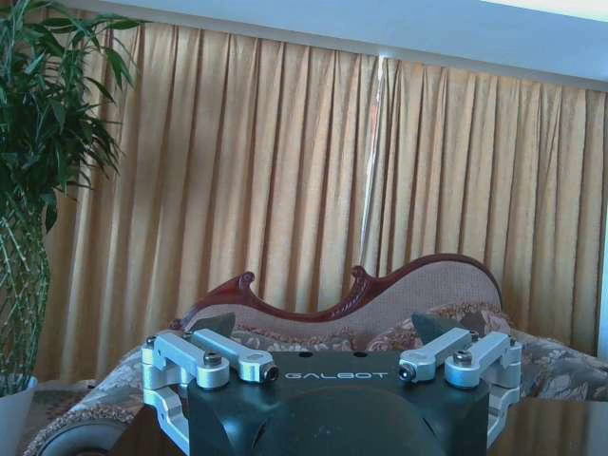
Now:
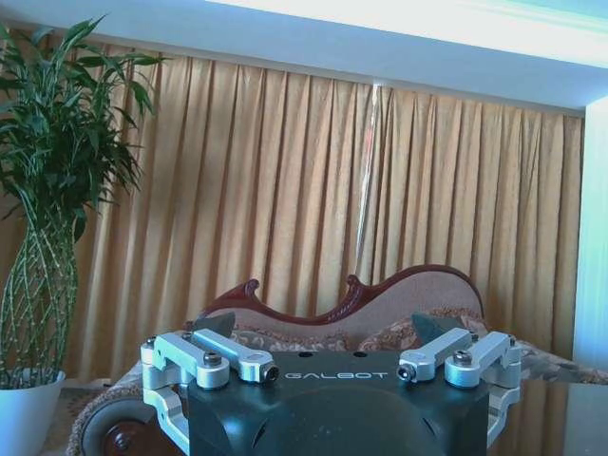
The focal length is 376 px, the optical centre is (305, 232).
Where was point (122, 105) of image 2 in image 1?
[100, 80]
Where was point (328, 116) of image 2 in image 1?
[329, 91]
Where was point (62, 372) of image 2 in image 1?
[34, 378]
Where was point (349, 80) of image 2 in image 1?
[352, 51]
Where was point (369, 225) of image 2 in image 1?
[374, 211]
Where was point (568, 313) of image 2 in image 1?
[589, 305]
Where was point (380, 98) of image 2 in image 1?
[386, 71]
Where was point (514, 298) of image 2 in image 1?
[531, 289]
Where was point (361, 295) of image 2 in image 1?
[368, 289]
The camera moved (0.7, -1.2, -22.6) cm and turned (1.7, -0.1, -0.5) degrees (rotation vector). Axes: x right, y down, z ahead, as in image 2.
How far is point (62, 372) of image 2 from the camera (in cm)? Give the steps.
Same point in image 1: (34, 378)
Lens distortion: small
With the camera's turn undone = (34, 378) rotated by (-1.7, 0.1, 0.5) degrees = (30, 388)
Parallax in x = 30 - 62 = -32 px
Pixels from centre = 30 - 305 = -275 px
Depth = (focal length * move right - pixels from centre * move ahead) / parallax = (376 * 0.7 - (-275) * (-22.6)) / (-32) = (263.2 - 6215) / (-32) = -5951.8 / (-32) = 186.0 cm
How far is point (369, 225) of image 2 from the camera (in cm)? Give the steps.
Same point in image 1: (374, 211)
Lens distortion: small
With the camera's turn undone = (374, 211) rotated by (-1.7, 0.1, 0.5) degrees = (375, 223)
Parallax in x = 375 - 369 = 6 px, too small to triangulate
Estimated depth ~ 271.6 cm
